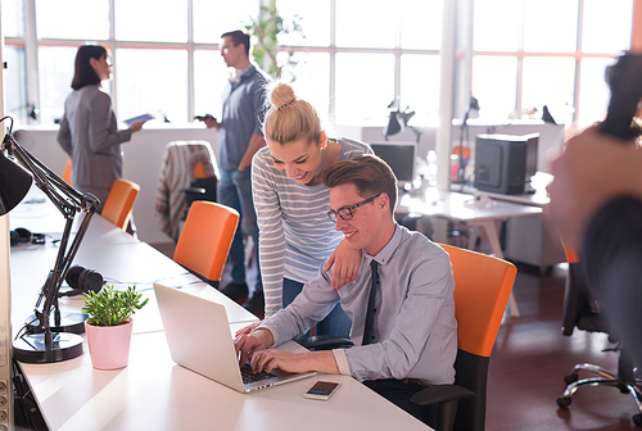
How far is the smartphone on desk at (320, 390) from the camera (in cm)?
145.8
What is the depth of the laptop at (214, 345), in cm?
150.0
